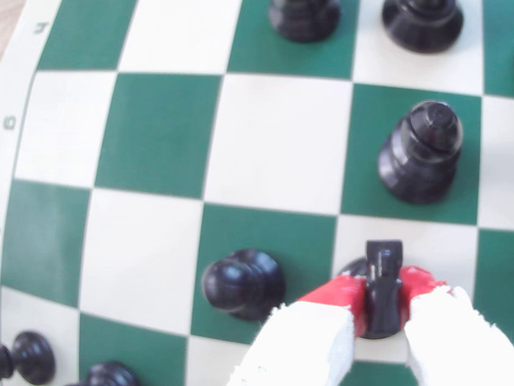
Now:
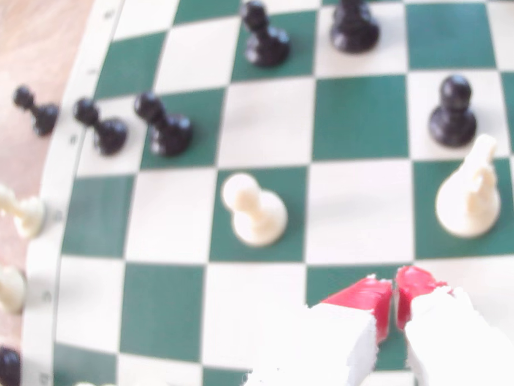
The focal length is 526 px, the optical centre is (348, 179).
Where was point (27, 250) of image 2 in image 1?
out of view
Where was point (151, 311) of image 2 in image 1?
out of view
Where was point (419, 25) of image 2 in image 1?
[500, 274]
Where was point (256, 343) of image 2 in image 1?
out of view
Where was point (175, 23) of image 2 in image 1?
[99, 174]
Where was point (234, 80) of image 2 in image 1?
[197, 327]
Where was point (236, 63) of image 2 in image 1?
[199, 296]
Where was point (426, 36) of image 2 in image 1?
[505, 297]
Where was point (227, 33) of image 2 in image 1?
[181, 227]
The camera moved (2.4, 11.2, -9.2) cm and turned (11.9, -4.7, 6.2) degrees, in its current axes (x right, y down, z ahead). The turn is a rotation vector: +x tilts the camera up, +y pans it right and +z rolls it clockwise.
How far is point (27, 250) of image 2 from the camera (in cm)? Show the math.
In image 1: out of view, so can't triangulate
Estimated depth ≈ 19.7 cm
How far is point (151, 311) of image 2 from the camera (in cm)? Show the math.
In image 1: out of view, so can't triangulate
Estimated depth ≈ 17.7 cm
